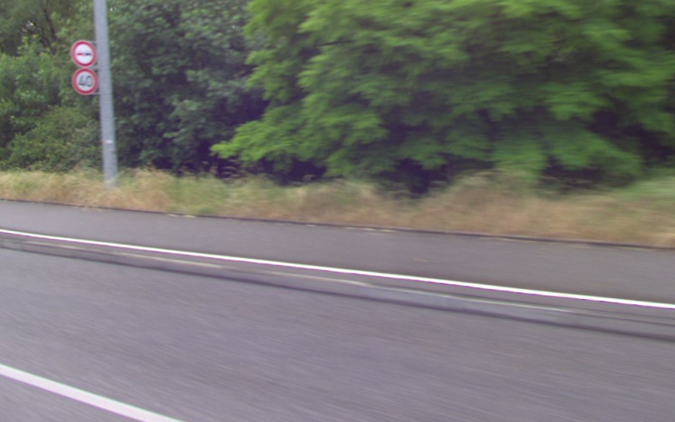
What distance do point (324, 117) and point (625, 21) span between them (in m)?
4.87

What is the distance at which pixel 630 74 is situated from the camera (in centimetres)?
1024

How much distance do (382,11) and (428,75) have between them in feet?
4.18

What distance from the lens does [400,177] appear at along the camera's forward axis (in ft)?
41.3

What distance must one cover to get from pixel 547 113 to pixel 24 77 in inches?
741

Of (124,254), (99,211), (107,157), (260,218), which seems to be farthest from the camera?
(107,157)

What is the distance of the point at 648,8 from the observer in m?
10.2

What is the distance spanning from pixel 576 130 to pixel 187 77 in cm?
896

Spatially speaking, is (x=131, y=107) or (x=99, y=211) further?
(x=131, y=107)

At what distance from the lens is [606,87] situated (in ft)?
34.6

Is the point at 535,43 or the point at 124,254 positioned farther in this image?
the point at 535,43

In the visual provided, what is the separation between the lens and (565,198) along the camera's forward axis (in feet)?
32.5

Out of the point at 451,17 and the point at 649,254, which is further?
the point at 451,17

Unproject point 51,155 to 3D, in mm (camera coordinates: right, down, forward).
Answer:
(-9441, -1738, 21053)

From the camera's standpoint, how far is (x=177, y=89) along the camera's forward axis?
16839 millimetres

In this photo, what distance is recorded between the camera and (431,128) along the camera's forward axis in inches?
527

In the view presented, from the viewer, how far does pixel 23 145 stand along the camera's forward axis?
2223cm

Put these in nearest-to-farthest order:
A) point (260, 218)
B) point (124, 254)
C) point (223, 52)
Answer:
point (124, 254), point (260, 218), point (223, 52)

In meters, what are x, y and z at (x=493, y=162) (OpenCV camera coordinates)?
(2.70, -0.84, 12.02)

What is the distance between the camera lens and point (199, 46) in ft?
54.4

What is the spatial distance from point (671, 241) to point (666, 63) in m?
3.63

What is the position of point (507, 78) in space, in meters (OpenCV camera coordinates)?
(2.60, -2.00, 10.52)

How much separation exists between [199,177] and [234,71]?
115 inches
